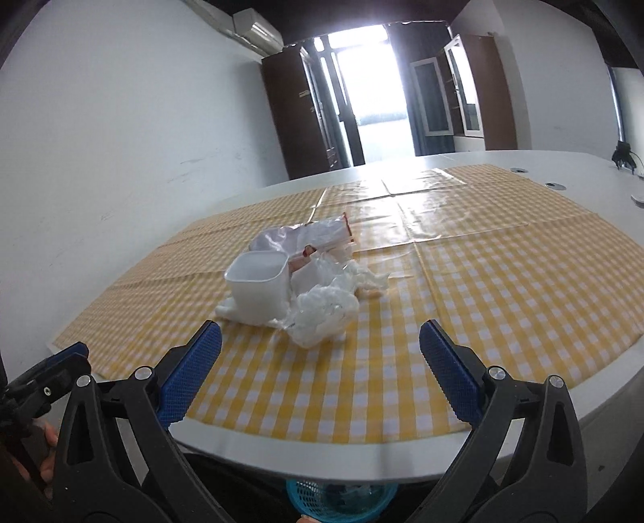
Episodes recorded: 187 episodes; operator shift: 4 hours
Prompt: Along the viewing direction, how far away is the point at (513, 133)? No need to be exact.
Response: 165cm

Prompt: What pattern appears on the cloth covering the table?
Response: Yellow and white checks

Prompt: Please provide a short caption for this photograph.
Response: Gripper facing items on a covered table

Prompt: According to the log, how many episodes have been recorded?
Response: The log states that 187 episodes have been recorded.

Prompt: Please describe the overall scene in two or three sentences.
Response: A white table with a yellow and white checked cloth stands in a room with white walls, and a white container and plastic packaging rest on the cloth. Black gripper jaws with blue pads extend into the foreground. Bright light enters through an opening at the back, between dark furnishings.

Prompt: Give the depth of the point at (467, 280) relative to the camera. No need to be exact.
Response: 23cm

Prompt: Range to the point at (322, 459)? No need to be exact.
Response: 12cm

